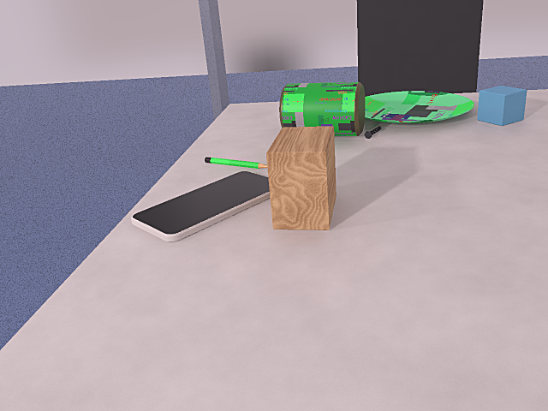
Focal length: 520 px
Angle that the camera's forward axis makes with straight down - 66°
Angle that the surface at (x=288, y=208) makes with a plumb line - 0°
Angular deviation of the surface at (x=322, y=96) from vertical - 44°
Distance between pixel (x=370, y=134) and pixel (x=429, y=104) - 19.2 cm
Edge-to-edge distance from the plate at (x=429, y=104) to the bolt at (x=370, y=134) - 1.0 cm
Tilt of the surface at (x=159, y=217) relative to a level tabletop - 0°
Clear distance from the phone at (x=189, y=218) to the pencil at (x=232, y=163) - 2.6 cm
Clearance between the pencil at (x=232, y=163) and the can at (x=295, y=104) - 10.5 cm
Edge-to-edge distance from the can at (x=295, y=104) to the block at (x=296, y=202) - 18.1 cm
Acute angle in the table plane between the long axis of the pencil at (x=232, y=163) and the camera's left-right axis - 29°
